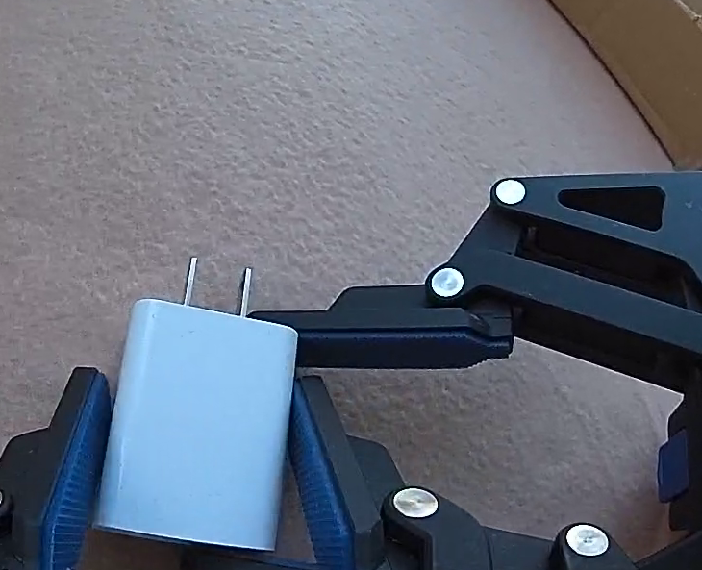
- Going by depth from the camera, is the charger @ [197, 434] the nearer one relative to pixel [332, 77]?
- Yes
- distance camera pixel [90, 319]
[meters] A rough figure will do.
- Approximately 0.13 m
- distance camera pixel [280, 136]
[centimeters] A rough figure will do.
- Approximately 18 cm
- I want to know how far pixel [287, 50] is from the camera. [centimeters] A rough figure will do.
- Approximately 20 cm
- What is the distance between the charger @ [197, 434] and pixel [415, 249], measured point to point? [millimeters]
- Approximately 96 mm
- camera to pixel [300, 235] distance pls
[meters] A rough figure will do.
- Approximately 0.16 m
